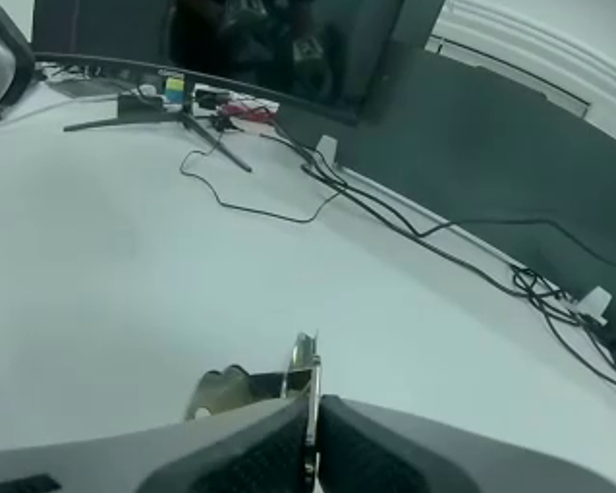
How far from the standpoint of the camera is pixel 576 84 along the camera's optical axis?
6.873ft

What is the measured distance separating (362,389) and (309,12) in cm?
47.2

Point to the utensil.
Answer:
[304,360]

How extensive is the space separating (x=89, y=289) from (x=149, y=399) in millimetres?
103

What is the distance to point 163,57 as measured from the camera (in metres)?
0.396

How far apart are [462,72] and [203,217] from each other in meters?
0.428

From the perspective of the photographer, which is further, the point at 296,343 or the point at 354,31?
the point at 354,31

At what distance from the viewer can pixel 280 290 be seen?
9.75 inches

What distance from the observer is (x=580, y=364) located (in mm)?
259

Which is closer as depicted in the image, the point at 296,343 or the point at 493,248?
the point at 296,343

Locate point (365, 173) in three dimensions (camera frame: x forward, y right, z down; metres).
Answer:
(0.533, 0.108, -0.139)

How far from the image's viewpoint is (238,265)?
260 millimetres

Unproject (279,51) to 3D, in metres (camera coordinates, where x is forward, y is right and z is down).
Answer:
(0.394, -0.046, -0.294)

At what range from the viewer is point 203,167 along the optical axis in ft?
1.353

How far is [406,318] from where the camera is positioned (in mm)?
260

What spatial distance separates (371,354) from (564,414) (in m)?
0.210

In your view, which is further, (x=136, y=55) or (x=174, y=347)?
(x=136, y=55)

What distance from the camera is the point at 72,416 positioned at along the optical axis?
0.395 ft
